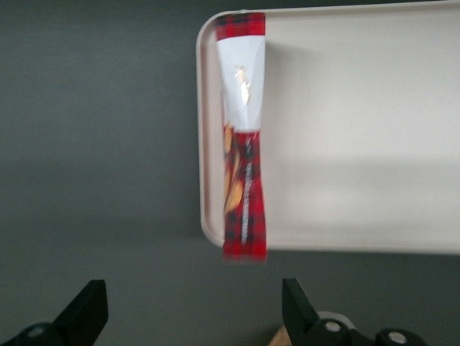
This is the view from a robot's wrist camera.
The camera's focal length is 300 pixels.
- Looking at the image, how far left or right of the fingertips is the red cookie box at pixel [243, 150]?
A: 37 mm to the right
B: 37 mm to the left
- A
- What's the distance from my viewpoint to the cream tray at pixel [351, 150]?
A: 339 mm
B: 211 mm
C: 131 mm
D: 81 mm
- A
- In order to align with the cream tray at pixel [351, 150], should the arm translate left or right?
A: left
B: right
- B
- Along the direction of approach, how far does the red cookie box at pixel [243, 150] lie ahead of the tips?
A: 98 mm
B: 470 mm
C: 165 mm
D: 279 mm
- A
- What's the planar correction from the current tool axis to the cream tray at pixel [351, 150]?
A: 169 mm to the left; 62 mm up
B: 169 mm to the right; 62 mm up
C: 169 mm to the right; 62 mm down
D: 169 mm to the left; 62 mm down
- B
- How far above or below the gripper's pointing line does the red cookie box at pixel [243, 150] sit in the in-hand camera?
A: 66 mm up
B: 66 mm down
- A
